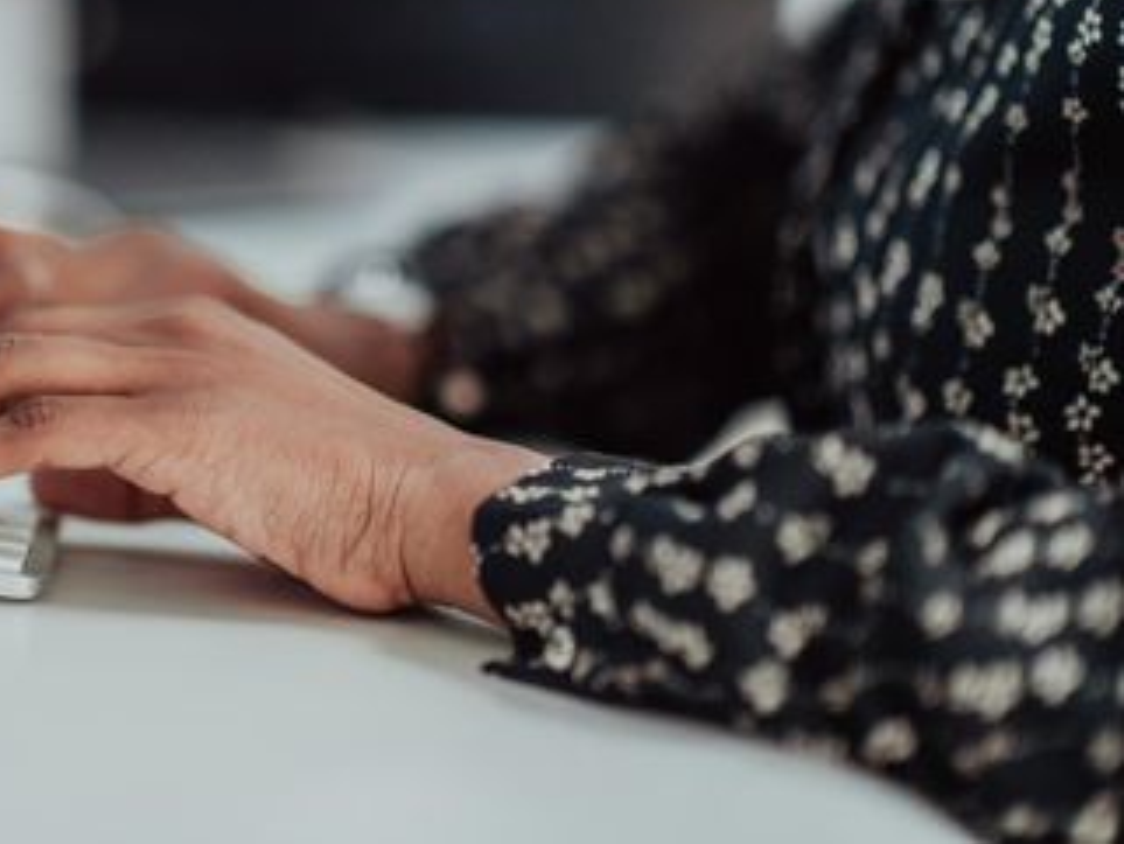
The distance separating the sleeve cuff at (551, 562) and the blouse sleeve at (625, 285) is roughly 31.7cm.
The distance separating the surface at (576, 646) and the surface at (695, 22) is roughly 74.8cm.
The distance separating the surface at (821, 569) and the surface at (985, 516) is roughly 3.8cm.
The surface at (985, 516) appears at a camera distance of 88.5cm.
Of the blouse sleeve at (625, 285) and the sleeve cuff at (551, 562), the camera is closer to the sleeve cuff.
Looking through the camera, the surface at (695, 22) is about 163.1cm away.
